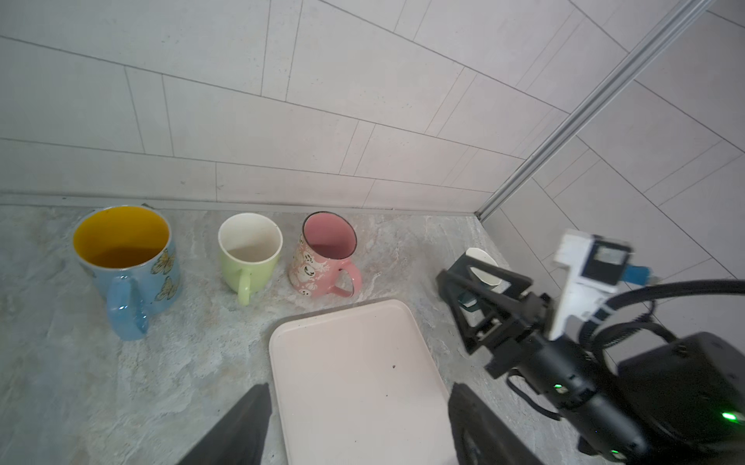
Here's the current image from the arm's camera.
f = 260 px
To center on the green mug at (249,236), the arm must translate left.
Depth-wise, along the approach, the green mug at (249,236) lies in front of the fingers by 29.9 cm.
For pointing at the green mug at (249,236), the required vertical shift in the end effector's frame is down.
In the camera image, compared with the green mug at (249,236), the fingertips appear lower.
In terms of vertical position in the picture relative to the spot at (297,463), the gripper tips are further up.
